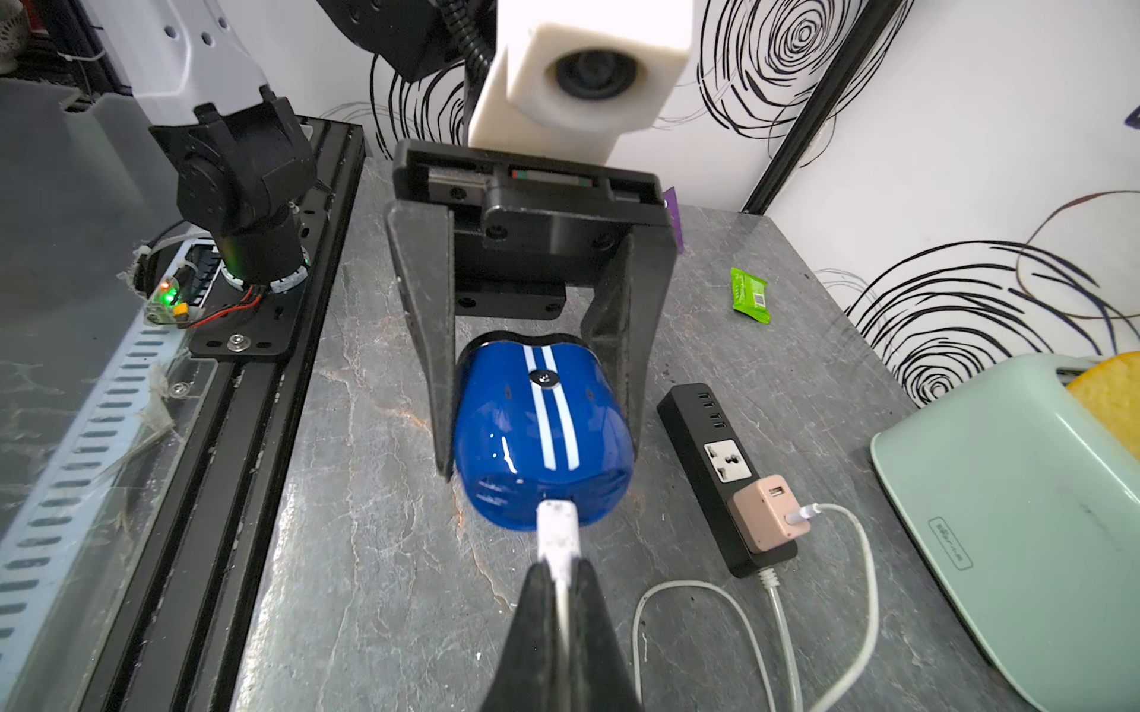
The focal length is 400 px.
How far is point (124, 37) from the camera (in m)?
0.23
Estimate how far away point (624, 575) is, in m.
0.30
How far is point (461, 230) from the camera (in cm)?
15.3
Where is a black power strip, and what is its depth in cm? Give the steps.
Pixel: (694, 419)
Edge pixels: (694, 492), (751, 463)
Apparent size = sqrt((751 - 694)**2 + (492 - 463)**2) = 64 px
Real size ~ 5.7 cm
Depth = focal length * real size / apparent size = 400 * 5.7 / 64 = 35.6 cm
